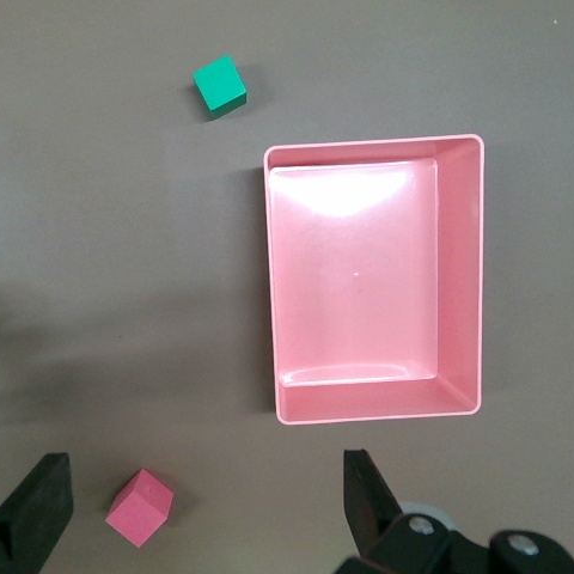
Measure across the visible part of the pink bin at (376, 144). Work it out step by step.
Physical span ~ 25.5 cm
Edges: (270, 286), (480, 275)
Span in the image = sqrt((480 - 270)**2 + (286 - 275)**2) = 210 px
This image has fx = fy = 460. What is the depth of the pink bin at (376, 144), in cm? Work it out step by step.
Depth = focal length * physical span / span in the image = 460 * 25.5 / 210 = 55.9 cm
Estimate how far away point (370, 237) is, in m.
0.613
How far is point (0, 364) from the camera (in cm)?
65.0
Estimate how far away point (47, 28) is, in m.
0.585
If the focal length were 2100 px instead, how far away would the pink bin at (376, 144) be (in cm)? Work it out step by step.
Depth = focal length * physical span / span in the image = 2100 * 25.5 / 210 = 255.0 cm
